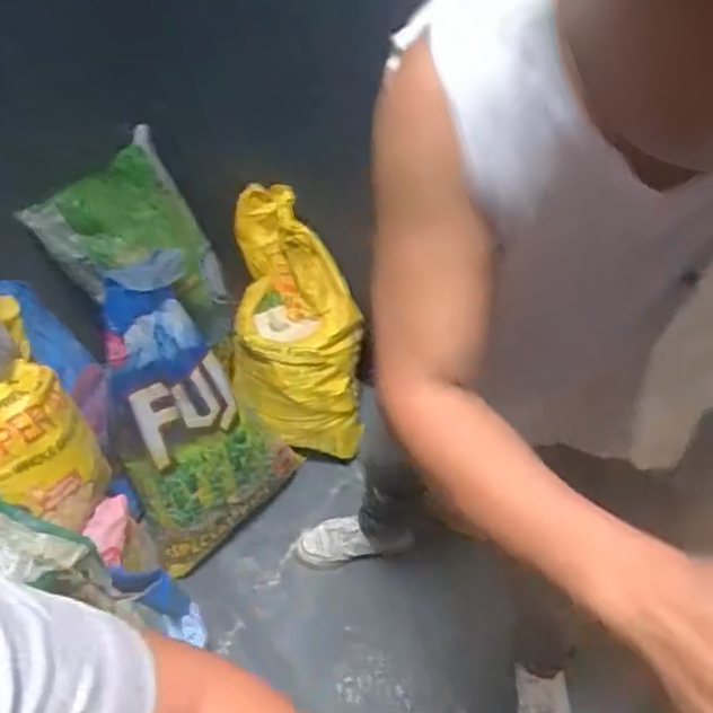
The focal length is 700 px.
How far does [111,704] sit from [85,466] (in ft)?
3.218

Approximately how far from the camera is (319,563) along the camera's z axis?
150.2 centimetres

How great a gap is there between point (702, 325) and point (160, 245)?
132.3 centimetres

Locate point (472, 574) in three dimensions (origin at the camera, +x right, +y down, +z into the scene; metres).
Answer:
(0.226, 0.426, 1.376)

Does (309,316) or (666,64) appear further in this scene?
(309,316)

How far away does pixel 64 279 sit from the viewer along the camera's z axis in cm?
154.3

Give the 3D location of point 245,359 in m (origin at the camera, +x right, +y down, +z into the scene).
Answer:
(-0.250, 0.006, 1.586)

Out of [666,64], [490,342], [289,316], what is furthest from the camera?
[289,316]

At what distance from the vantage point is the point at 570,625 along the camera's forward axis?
50.14 inches

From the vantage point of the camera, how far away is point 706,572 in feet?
1.224

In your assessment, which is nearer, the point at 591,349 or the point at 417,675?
the point at 591,349

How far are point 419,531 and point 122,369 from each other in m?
0.673

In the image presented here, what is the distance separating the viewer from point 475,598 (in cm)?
135.9

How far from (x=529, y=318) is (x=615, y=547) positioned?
0.613 feet

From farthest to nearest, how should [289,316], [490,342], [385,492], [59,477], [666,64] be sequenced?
[289,316], [385,492], [59,477], [490,342], [666,64]

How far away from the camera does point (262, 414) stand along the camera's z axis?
1548mm

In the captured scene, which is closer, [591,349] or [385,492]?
[591,349]

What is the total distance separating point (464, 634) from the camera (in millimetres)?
1348

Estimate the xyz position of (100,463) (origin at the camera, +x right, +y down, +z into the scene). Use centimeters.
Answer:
(-47.5, 19.8, 131.0)

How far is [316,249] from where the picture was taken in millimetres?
1571

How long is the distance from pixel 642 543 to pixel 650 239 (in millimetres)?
214

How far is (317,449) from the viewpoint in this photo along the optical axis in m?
1.650

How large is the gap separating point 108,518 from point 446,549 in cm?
65.1
